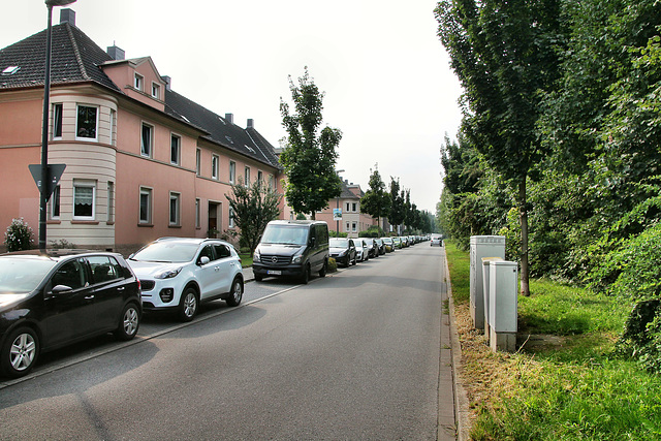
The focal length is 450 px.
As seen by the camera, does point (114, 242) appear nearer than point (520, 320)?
No

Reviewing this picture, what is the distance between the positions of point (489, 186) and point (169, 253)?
8.39m

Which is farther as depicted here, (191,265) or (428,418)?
(191,265)

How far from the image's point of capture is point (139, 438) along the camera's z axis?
3680 mm

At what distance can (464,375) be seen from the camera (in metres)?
5.22

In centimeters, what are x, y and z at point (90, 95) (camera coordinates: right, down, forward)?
(-1074, -559, 2003)

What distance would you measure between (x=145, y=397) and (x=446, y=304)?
868 cm

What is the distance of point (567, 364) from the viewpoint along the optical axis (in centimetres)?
498

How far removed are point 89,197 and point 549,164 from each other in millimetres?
19380

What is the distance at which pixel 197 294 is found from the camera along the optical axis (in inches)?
368

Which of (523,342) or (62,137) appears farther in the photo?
(62,137)

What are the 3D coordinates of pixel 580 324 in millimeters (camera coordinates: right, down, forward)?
(3897, 1623, 6965)

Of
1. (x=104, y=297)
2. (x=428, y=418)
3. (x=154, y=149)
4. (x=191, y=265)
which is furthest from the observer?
(x=154, y=149)

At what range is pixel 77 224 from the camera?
1994 cm

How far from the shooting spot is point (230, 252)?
11.3 m

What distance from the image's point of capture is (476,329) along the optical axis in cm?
746

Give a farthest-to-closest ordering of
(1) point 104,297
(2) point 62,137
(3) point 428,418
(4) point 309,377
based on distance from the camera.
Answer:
(2) point 62,137 > (1) point 104,297 > (4) point 309,377 > (3) point 428,418

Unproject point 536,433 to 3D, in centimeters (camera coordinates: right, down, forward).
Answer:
(156, 161, 339)

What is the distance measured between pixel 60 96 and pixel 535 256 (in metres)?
20.4

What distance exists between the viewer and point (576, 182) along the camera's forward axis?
8.45 metres

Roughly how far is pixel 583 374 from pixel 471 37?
7.04 meters

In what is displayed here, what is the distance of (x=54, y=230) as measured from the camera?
781 inches

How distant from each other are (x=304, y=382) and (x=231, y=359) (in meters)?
1.38
